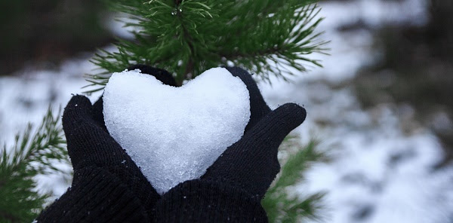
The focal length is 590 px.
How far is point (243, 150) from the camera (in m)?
0.500
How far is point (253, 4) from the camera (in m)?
0.543
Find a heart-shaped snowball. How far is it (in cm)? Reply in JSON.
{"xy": [176, 122], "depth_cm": 48.8}
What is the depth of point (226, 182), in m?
0.479
